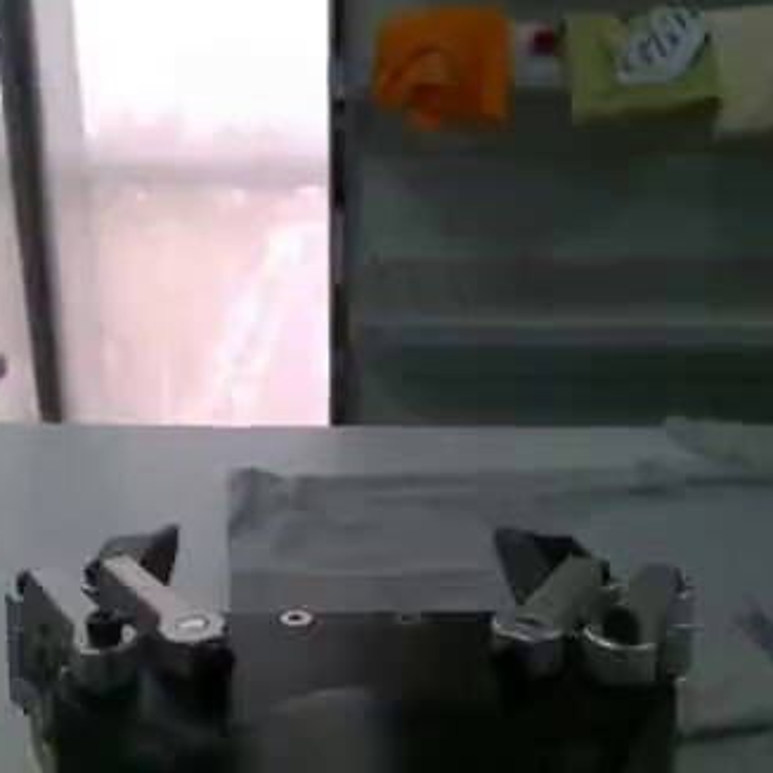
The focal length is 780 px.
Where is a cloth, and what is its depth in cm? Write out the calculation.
Position in the image: (443, 46)
Opposite edges: (374, 67), (509, 67)
Size in the image = 509 - 374 = 135 px
Physical size ≈ 17.8 cm
Distance from the camera = focal length · physical size / size in the image = 780 · 17.8 / 135 = 102.8 cm
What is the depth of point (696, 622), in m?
0.381
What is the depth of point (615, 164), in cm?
141.1
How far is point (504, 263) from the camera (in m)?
1.453
